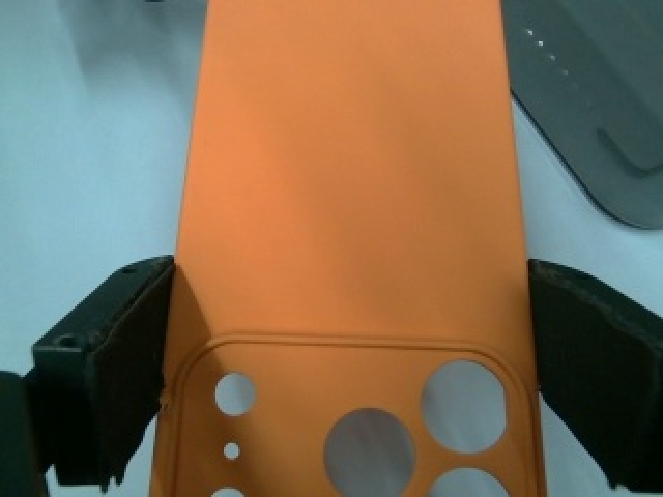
The spot at [521, 450] is how far from the camera?
(A) 3.2 in
(B) 1.6 in
(A) 3.2 in
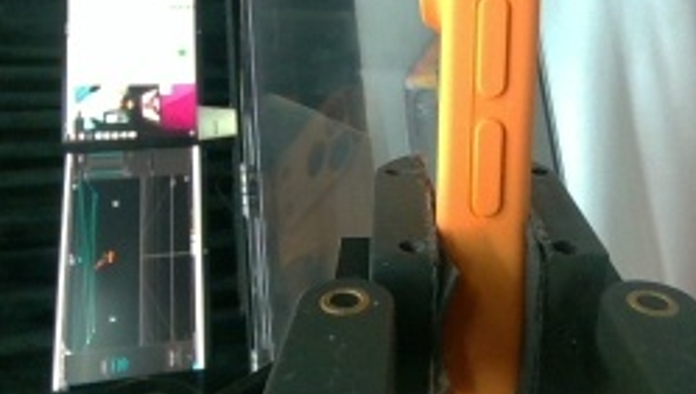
The spot at [104, 34] is how far from the camera?
(A) 66.5 in
(B) 123.8 in
(C) 35.7 in
(A) 66.5 in
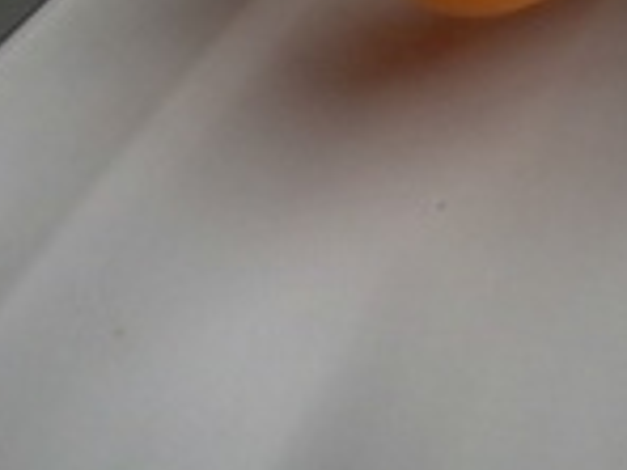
The spot at [218, 69] is how far from the camera?
(A) 8.4 in
(B) 13.3 in
(A) 8.4 in
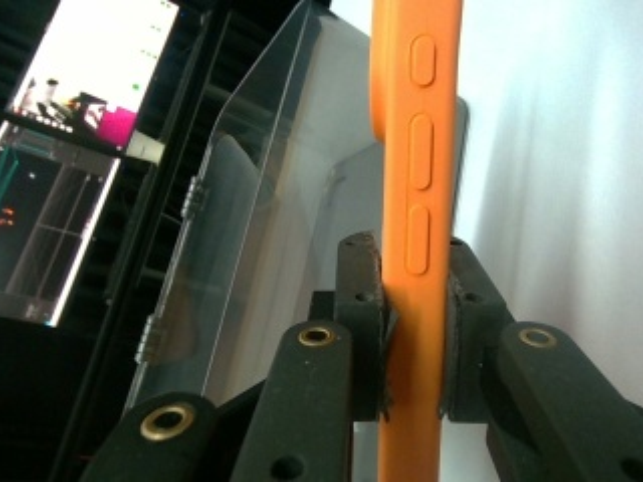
The spot at [137, 205] is how far from the camera?
(A) 28.6 in
(B) 58.8 in
(C) 13.9 in
(D) 6.8 in
(B) 58.8 in
